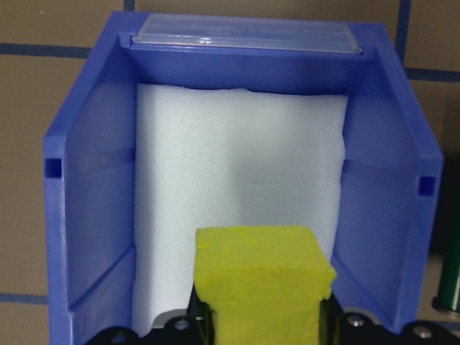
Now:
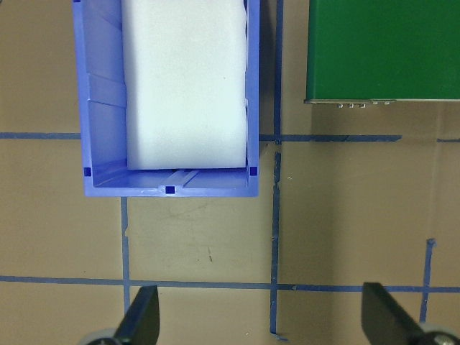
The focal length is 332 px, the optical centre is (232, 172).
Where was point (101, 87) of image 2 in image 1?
[94, 306]
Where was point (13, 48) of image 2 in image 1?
out of view
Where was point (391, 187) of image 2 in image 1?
out of view
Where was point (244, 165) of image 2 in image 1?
out of view
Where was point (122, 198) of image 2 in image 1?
out of view
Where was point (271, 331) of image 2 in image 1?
out of view
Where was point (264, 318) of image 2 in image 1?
out of view
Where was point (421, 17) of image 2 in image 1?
out of view
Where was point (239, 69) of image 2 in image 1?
[328, 236]
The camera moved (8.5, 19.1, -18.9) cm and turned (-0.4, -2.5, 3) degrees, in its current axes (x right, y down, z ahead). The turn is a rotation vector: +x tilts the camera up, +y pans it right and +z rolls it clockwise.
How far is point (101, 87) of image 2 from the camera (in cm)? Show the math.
Match in image 1: (94, 306)
Lens distortion: small
Without the rotation = (94, 306) rotated by (0.4, 2.5, -3) degrees = (118, 308)
Disparity in y = 308 - 87 = 221 px
Pixels from centre = 308 - 172 = 136 px
Depth = (focal length · move down - pixels from centre · move ahead) / disparity = (332 · 19.1 - 136 · (-18.9)) / 221 = (6341.2 - (-2570.4)) / 221 = 8911.6 / 221 = 40.3 cm
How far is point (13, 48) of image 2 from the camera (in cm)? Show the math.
Match in image 1: out of view, so can't triangulate
Depth ≈ 50.9 cm
